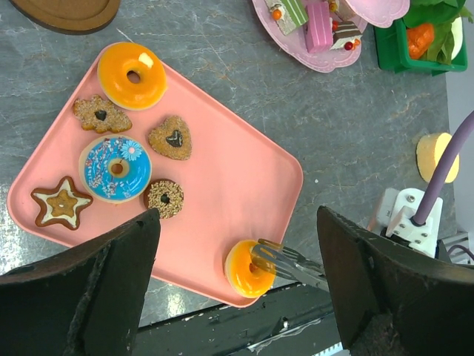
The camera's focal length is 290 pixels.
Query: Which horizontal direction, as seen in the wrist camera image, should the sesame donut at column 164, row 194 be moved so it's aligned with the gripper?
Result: right
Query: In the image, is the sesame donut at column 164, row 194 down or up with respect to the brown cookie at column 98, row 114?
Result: down
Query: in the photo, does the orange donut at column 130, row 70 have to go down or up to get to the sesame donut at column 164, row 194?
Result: down
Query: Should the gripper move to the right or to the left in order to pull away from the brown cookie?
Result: right
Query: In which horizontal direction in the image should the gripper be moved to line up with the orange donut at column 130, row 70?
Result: left
